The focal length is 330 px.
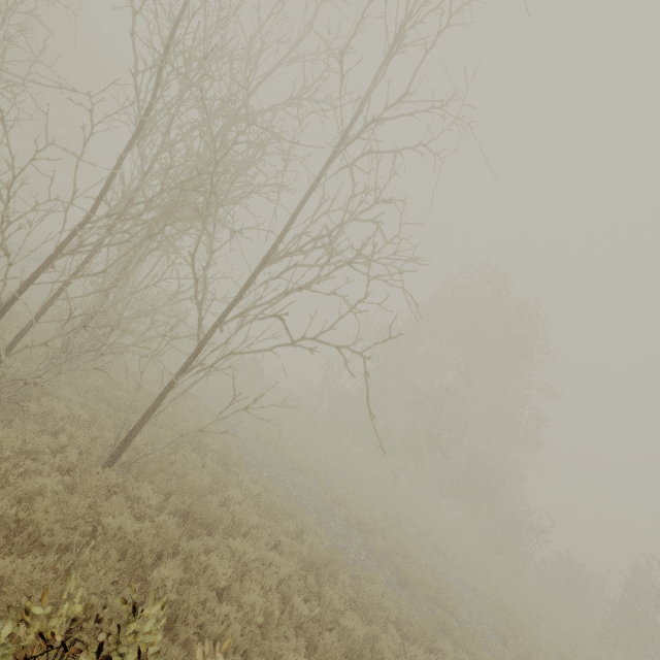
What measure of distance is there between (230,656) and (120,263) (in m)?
9.08

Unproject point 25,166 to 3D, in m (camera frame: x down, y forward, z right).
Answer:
(-2.35, 4.74, -4.38)

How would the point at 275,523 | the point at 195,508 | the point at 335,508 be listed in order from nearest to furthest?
the point at 195,508, the point at 275,523, the point at 335,508

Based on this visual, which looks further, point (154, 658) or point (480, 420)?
point (480, 420)

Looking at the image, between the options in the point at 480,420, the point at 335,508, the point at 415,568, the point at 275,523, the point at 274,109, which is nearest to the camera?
the point at 275,523

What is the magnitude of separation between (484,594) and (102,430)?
61.8 feet

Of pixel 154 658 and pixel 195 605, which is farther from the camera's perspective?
pixel 195 605

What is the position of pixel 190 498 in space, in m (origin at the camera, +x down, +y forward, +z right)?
(4.16, 8.15, -3.45)

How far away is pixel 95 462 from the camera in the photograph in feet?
22.6

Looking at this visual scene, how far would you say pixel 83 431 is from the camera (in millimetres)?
7773

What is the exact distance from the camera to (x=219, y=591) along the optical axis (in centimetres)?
639

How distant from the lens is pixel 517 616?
48.2 feet

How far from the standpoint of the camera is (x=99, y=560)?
5031 millimetres

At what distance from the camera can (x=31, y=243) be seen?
2262 cm

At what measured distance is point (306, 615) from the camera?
6.76 m

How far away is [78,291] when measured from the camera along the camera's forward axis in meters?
19.8

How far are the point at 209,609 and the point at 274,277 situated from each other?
20.5 ft

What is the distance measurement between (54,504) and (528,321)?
2517cm

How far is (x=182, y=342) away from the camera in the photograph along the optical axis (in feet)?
76.6

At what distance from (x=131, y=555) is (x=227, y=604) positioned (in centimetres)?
199

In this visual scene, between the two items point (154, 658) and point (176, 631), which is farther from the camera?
point (176, 631)
